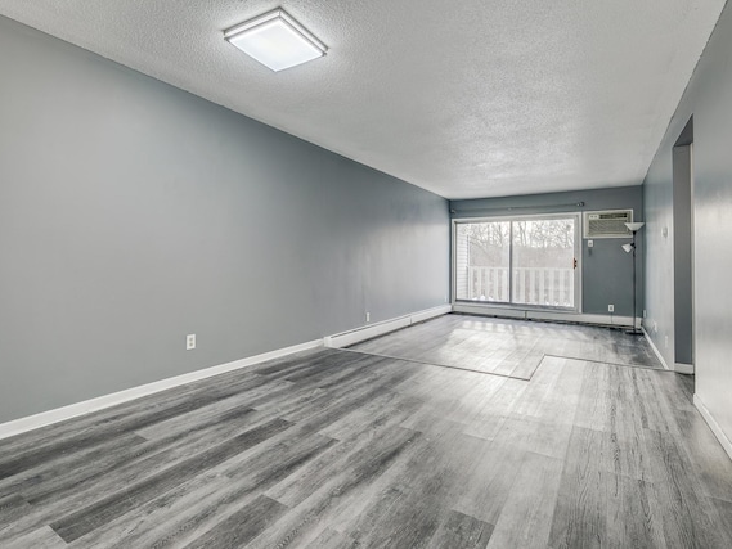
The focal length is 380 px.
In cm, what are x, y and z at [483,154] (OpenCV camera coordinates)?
(147, -151, 475)

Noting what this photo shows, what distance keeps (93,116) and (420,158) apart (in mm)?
3598

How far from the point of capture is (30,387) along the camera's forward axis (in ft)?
7.44

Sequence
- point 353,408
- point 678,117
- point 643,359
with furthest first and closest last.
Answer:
point 643,359, point 678,117, point 353,408

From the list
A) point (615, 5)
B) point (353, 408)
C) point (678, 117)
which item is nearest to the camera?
point (615, 5)

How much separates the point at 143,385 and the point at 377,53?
115 inches

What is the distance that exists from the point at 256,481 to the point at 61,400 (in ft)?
5.15

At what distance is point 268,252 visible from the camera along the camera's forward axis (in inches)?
151

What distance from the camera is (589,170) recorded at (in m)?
5.49

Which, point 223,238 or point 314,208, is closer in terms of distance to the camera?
point 223,238

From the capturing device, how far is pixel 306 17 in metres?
2.14

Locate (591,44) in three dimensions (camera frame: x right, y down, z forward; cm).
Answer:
(142, -145, 239)

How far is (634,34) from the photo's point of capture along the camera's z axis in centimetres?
228

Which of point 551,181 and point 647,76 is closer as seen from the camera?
point 647,76

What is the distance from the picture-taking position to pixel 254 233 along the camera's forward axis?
12.1 ft

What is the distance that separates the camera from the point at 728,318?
6.58 ft

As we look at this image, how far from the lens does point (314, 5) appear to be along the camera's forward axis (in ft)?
6.72

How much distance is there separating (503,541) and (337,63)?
9.36ft

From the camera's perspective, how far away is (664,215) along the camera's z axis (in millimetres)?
3964

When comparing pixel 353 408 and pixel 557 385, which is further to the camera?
pixel 557 385

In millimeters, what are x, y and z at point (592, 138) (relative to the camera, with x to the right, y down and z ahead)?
(2463, -1486, 4130)

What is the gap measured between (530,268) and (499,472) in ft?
20.5

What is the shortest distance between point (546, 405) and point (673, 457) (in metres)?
0.80
